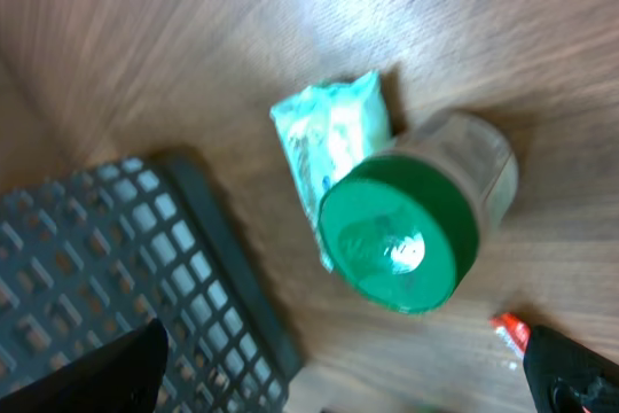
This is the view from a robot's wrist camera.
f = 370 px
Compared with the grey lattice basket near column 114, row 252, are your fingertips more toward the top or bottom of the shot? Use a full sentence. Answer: The fingertips are closer to the bottom edge than the grey lattice basket near column 114, row 252.
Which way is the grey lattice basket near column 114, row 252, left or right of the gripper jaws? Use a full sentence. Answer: Measured against the claw, the grey lattice basket near column 114, row 252 lies left.
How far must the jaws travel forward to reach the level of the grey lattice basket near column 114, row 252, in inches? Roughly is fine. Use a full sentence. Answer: Ignoring sideways offset, the grey lattice basket near column 114, row 252 is ahead of the fingertips along the gripper's axis by 8 in.
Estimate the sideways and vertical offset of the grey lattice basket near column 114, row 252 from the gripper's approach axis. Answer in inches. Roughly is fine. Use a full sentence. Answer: Aligning the claw with the grey lattice basket near column 114, row 252 in the gripper frame takes 8 in left and 4 in down.
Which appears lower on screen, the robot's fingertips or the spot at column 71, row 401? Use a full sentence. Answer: In the image, the spot at column 71, row 401 appears lower than the robot's fingertips.
